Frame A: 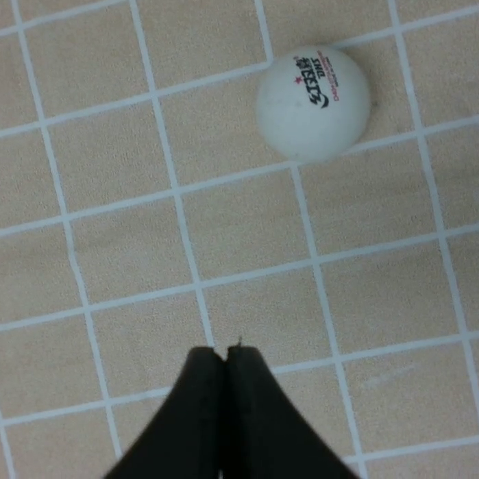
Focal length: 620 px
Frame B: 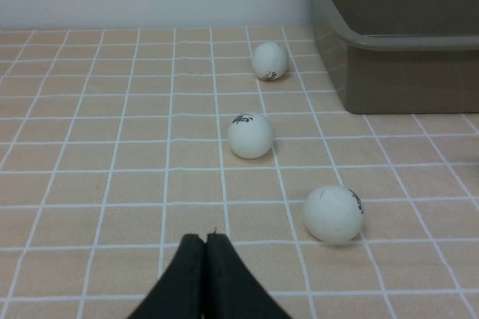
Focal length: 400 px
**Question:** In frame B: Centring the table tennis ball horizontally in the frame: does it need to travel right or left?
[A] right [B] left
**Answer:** B

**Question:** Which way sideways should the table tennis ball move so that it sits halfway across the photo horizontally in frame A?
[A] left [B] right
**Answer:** A

